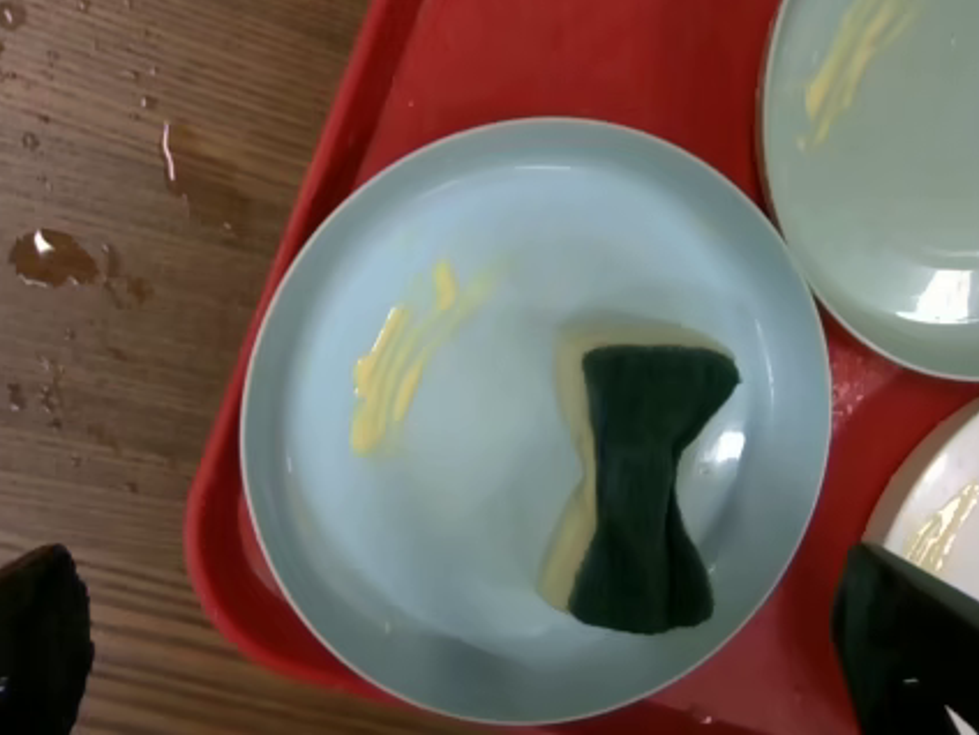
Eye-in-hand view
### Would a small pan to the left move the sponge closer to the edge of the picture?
Yes.

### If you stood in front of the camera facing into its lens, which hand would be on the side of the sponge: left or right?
Left.

